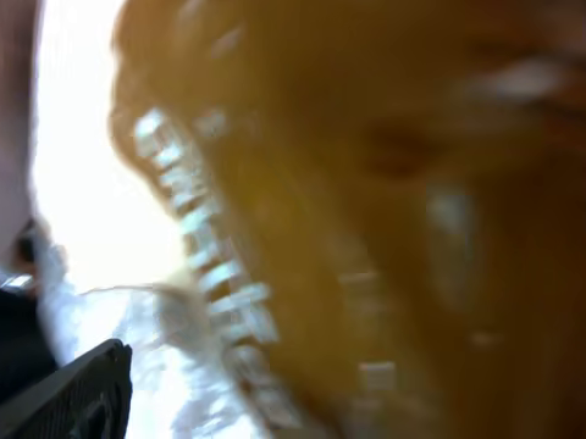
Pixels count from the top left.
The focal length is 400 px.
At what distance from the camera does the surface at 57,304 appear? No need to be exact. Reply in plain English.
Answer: The surface at 57,304 has a depth from the camera of 0.16 m.
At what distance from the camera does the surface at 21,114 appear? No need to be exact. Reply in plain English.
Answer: The surface at 21,114 has a depth from the camera of 0.19 m.
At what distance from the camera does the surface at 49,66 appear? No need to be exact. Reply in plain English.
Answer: The surface at 49,66 has a depth from the camera of 0.16 m.
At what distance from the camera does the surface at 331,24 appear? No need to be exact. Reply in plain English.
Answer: The surface at 331,24 has a depth from the camera of 0.09 m.
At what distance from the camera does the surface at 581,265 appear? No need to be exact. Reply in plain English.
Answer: The surface at 581,265 has a depth from the camera of 0.07 m.
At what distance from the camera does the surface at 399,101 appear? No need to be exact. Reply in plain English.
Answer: The surface at 399,101 has a depth from the camera of 0.09 m.
